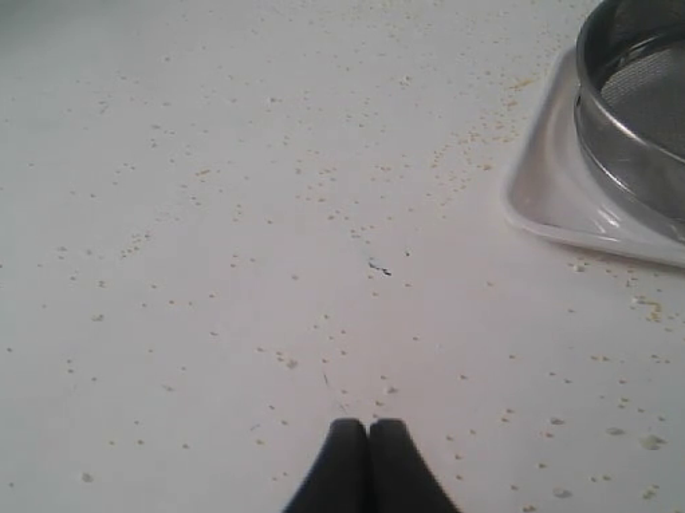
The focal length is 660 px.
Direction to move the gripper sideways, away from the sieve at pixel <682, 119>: left.
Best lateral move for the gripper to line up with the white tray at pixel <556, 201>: right.
